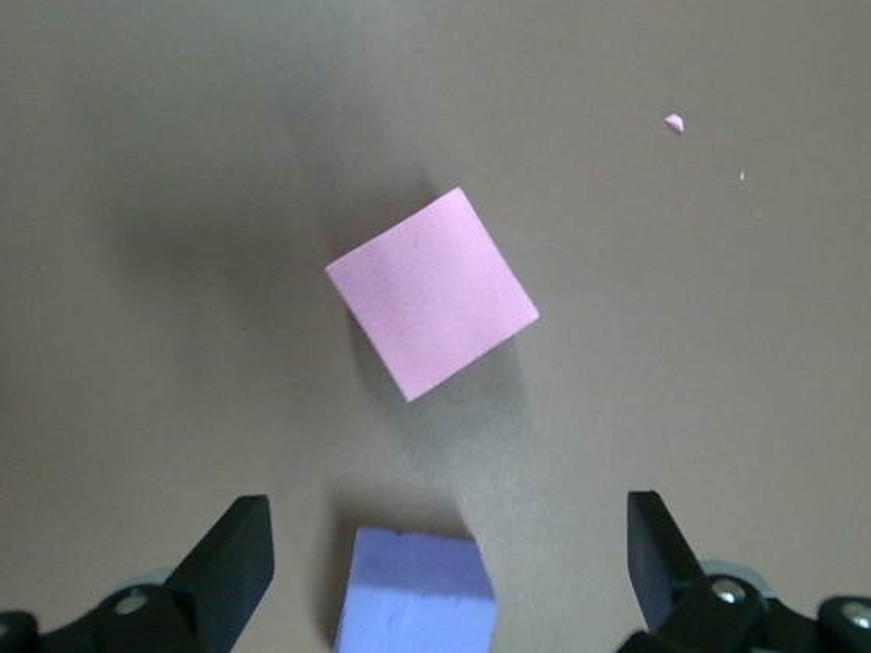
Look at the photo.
Operator: What's the move from fingertips to the pink cube at (430,286), per gripper axis? (in cm) Use signs: + is right and up and forward.
Robot: (-1.1, 4.9, 7.2)
Operator: Aligning with the purple block at (419,597). Lateral correction? Vertical correction? (in cm) Count right and up as positive.
Robot: (-1.6, -7.0)
Operator: Compute the distance along the gripper's forward axis from the finger tips to the purple block at (419,597). (in cm)
Robot: 6.0
